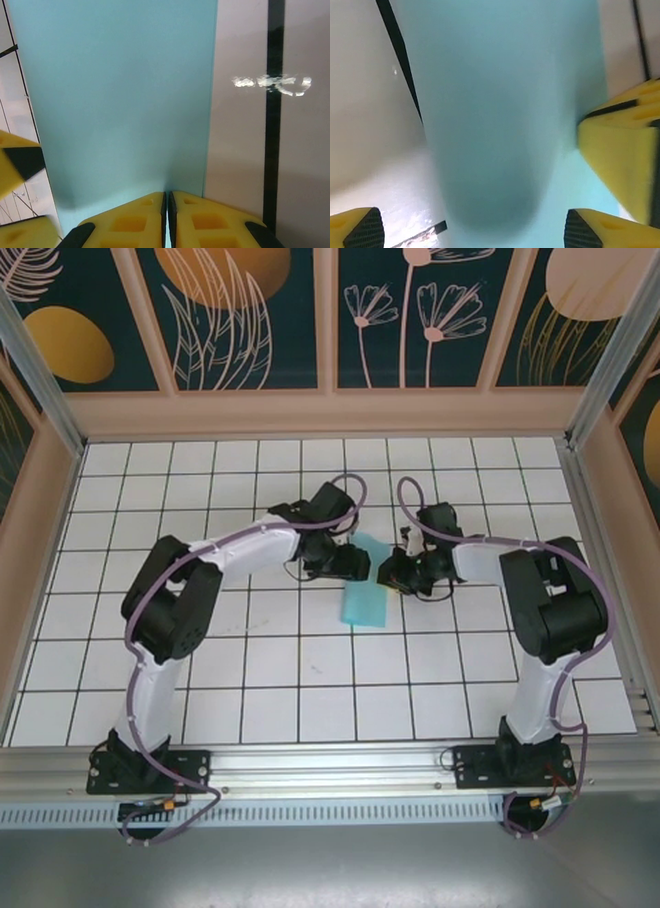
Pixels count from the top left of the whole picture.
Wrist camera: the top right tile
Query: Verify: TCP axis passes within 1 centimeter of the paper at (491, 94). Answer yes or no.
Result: no
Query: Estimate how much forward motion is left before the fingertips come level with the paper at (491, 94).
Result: 3.8 centimeters
